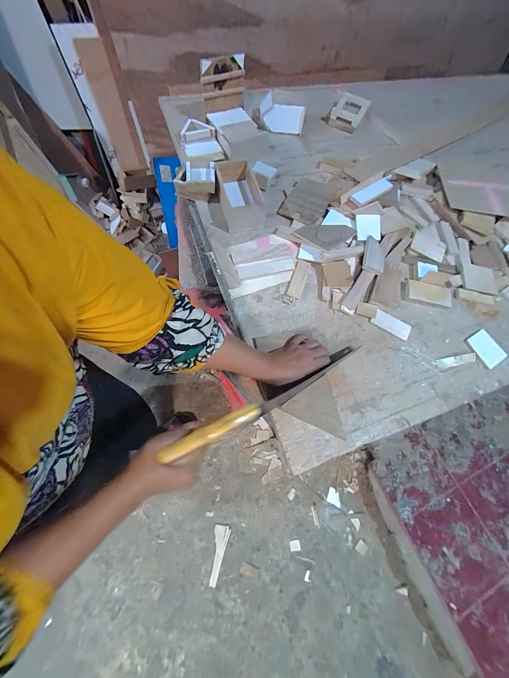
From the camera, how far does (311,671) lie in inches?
31.09

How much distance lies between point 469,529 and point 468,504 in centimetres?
8.4

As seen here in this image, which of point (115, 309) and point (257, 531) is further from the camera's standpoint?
point (257, 531)

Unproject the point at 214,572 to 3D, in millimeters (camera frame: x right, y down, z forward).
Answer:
(-147, 852, 865)

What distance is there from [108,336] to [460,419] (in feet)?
4.527

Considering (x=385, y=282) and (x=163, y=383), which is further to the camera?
(x=163, y=383)

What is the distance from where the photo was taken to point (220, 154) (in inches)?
26.27

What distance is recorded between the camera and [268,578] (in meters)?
0.880

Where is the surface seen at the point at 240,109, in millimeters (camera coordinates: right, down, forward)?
(-41, -660, 682)

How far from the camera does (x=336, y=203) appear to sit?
2.071ft

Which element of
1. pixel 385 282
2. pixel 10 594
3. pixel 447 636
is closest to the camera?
pixel 10 594

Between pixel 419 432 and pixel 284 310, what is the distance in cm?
92.8

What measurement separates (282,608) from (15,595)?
100.6 cm

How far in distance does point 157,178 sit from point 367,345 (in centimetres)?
132.2

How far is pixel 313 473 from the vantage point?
3.402 ft

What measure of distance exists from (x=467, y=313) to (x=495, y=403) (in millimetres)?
854

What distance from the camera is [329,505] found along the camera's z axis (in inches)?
38.66

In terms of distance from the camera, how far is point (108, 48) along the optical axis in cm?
87.9

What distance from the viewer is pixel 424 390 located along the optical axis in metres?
0.486

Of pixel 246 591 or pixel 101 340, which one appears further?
pixel 246 591

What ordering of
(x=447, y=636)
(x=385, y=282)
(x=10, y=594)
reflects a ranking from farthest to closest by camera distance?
(x=447, y=636), (x=385, y=282), (x=10, y=594)

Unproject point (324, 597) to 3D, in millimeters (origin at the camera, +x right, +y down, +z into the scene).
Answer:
(257, 944, 868)

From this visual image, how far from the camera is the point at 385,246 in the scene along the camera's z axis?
1.930ft
